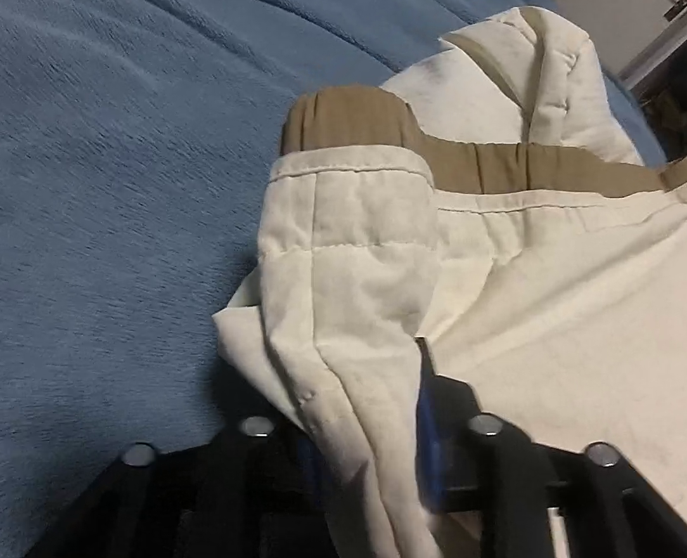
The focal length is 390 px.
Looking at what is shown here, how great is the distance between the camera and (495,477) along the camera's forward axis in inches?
2.52

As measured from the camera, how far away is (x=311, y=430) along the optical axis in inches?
3.39

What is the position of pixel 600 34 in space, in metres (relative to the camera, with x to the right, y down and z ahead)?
(1.366, -1.306, 1.437)

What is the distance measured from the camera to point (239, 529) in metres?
0.056

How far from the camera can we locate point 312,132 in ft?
0.357

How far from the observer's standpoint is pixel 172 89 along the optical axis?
16.6 cm

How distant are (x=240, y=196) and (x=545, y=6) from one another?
61.9 centimetres

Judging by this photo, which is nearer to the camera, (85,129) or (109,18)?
(85,129)

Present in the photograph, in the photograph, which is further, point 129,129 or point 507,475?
point 129,129

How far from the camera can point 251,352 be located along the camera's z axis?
9.8 centimetres

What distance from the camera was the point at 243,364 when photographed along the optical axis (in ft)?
0.324

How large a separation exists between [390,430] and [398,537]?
0.083 ft

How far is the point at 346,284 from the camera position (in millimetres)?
97

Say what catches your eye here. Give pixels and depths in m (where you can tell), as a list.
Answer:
- cream jacket (591, 323)
- tan cuff (350, 123)
- blue fleece blanket (52, 158): 0.123 m

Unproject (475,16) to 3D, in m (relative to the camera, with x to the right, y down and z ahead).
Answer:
(0.142, -0.288, 0.339)

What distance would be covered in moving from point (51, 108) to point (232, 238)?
0.359 ft

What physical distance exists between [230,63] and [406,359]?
19.1 cm

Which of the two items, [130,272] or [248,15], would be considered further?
[248,15]
